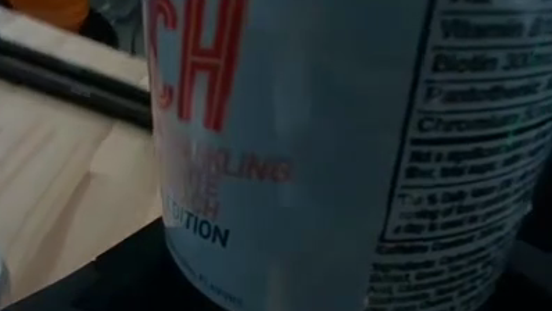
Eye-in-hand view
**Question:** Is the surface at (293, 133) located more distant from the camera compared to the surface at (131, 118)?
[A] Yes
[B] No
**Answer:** B

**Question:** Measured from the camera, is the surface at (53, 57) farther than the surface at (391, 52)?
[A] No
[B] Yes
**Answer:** B

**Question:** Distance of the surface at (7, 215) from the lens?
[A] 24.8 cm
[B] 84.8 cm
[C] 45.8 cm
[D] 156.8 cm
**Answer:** C

